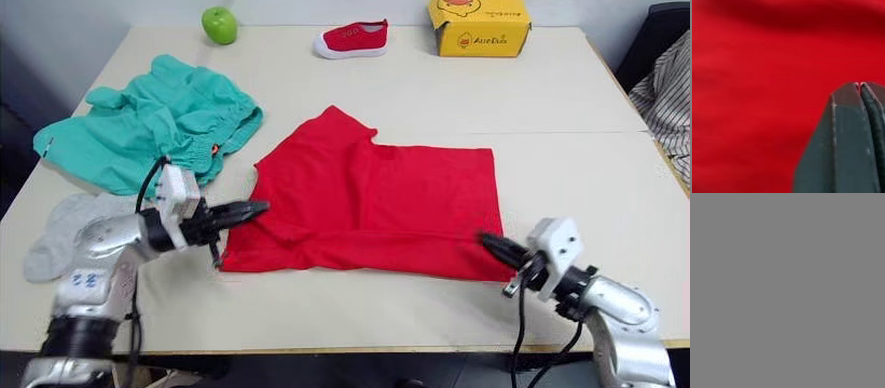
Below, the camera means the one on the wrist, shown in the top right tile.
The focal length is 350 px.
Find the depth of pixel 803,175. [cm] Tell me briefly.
Roughly 6.5 cm.
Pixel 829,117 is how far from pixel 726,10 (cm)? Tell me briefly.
Close to 21.3 cm.
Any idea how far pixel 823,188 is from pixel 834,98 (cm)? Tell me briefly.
Around 2.2 cm, point to point.
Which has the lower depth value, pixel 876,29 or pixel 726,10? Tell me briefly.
pixel 876,29
